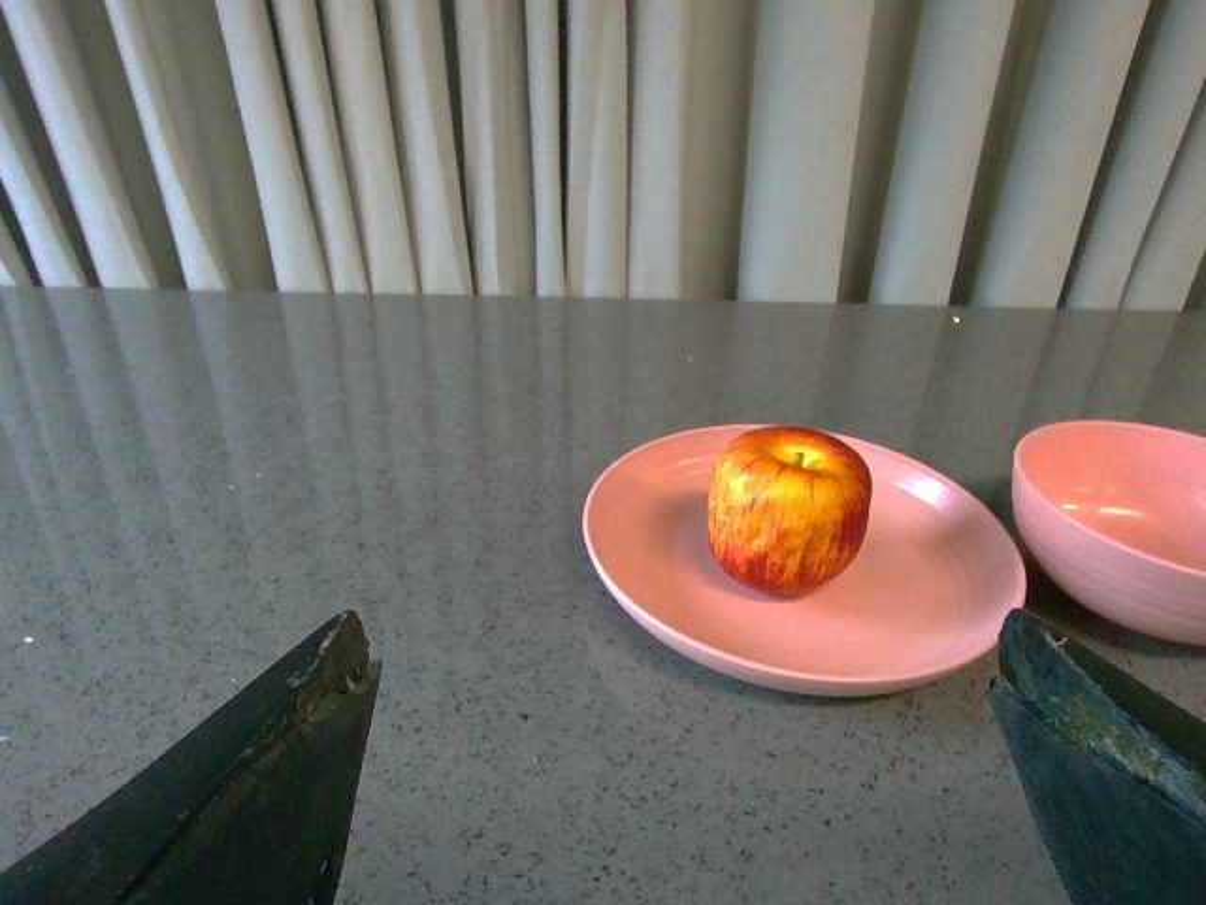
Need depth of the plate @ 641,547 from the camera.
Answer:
About 35.9 cm
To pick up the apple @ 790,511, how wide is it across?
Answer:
About 6.5 cm
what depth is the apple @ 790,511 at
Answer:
About 29.9 cm
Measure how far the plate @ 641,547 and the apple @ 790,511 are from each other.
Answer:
About 8.5 cm
